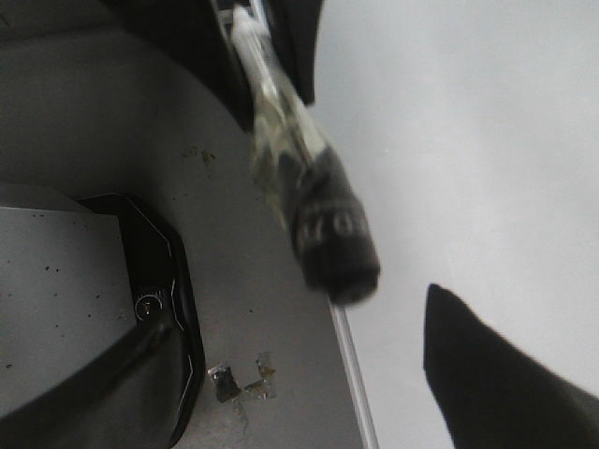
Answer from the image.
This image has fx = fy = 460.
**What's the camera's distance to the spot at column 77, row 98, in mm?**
1075 millimeters

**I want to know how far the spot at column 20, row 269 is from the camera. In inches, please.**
23.4 inches

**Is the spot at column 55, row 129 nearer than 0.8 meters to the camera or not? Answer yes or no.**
No

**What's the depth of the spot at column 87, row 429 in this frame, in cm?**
6.8 centimeters

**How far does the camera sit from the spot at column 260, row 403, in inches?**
38.8 inches

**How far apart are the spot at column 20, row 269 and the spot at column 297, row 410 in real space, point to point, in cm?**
63.4 centimeters

